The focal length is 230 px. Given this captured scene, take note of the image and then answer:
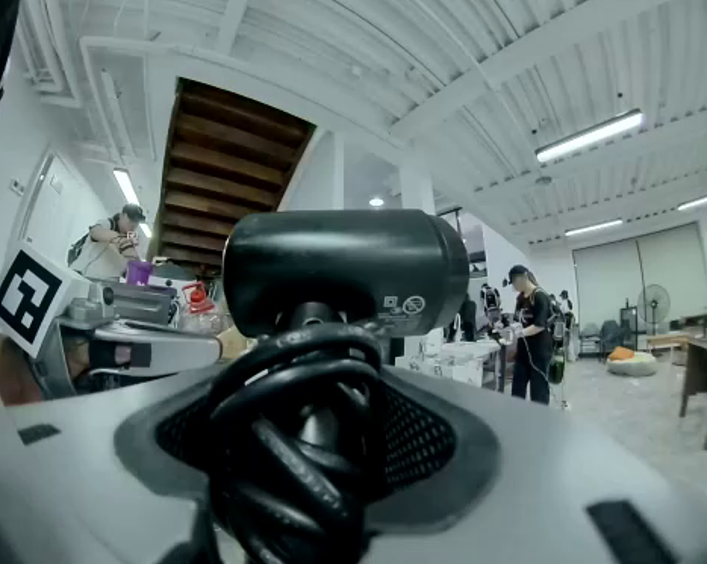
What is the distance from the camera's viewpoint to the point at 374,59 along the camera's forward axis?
49.23 inches

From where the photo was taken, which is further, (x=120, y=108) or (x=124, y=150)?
(x=124, y=150)

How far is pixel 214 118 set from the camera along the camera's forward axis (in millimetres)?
1443

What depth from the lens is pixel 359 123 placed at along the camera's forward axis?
1659 millimetres

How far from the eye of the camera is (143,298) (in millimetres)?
812

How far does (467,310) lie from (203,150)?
350.5cm

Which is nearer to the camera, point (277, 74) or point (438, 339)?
point (277, 74)

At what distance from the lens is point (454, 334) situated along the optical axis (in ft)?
8.382

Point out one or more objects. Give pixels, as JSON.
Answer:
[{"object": "hair dryer", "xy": [344, 271]}]

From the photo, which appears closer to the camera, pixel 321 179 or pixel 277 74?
pixel 277 74

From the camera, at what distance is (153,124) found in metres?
1.282

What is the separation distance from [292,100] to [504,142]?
7.435 ft

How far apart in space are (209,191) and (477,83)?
8.428 feet

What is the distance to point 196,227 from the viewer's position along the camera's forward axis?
213.5 cm

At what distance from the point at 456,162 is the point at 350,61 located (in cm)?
178.8

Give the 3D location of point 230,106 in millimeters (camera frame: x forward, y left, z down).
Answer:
(1372, 963, -1451)

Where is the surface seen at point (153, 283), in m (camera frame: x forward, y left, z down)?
(1.327, 1.497, 0.049)

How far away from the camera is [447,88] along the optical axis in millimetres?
1475
